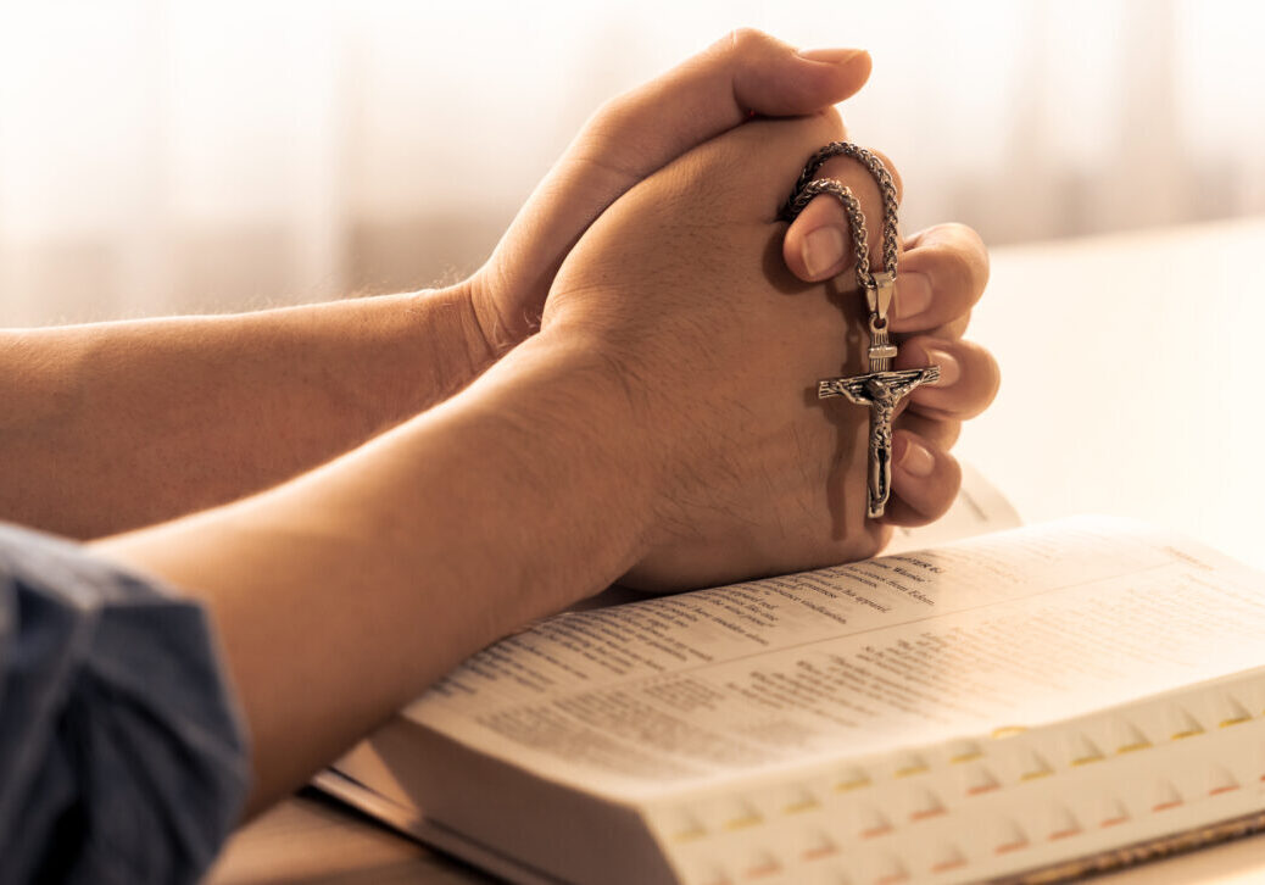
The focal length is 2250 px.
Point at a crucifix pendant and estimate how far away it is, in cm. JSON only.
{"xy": [878, 393], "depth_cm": 45.2}
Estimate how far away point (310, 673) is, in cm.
35.3
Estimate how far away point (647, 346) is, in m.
0.45
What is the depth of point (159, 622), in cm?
30.6
